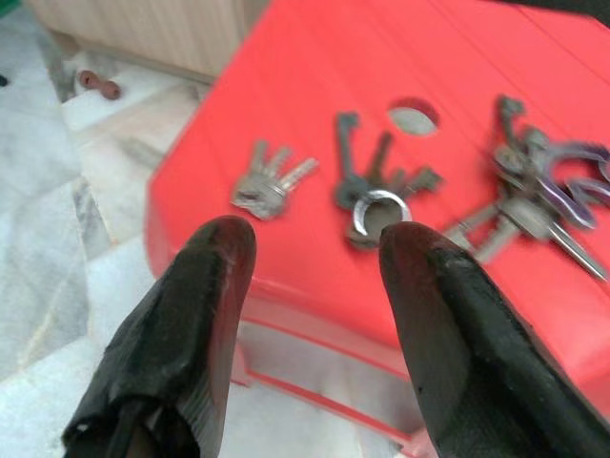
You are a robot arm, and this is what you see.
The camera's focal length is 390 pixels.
(1) Which of the spot at pixel (x=100, y=229) and the purple clip seen at (x=563, y=202) is the camera farther from?
Solution: The spot at pixel (x=100, y=229).
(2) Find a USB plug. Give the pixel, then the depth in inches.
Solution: Can't see any USB plug.
